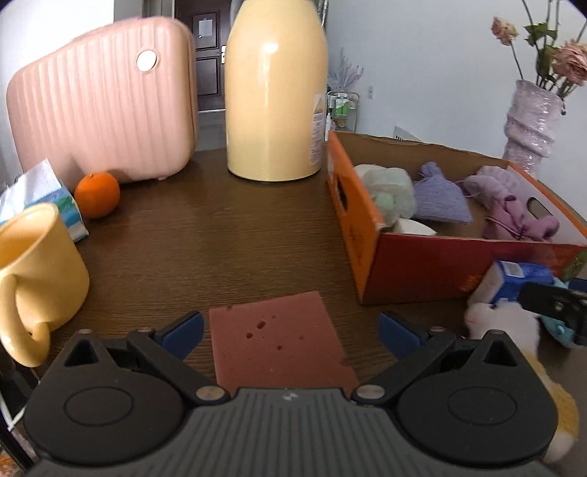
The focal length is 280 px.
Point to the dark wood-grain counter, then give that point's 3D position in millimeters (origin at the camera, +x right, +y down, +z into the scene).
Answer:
(206, 235), at (-87, -9, 267)

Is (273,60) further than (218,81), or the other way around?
(218,81)

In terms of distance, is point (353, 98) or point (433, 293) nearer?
point (433, 293)

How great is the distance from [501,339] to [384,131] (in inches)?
65.77

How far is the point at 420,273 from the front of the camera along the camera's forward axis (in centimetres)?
18.3

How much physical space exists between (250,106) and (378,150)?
0.18 meters

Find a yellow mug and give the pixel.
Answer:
(35, 271)

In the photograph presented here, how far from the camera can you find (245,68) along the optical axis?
0.28 m

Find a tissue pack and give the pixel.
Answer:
[44, 194]

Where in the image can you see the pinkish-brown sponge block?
(277, 345)

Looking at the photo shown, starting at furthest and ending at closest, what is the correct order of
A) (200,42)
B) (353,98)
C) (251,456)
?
1. (200,42)
2. (353,98)
3. (251,456)

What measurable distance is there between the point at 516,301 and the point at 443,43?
4.106 feet

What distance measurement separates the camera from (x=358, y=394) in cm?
5.7

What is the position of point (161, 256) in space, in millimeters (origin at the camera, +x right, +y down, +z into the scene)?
(-124, 12, 239)

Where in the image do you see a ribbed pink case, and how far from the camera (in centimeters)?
(102,102), 25.2 centimeters

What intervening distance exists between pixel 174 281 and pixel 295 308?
0.12 meters

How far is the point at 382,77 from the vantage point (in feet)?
4.60

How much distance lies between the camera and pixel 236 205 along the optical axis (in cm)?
31.1

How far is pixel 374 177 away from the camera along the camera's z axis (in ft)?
0.87

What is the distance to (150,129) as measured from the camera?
0.981ft

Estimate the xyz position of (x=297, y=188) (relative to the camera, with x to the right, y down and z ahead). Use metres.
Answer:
(0.006, -0.073, 0.350)

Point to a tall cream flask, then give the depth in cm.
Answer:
[275, 91], 29.2 cm

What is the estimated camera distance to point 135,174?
13.03 inches
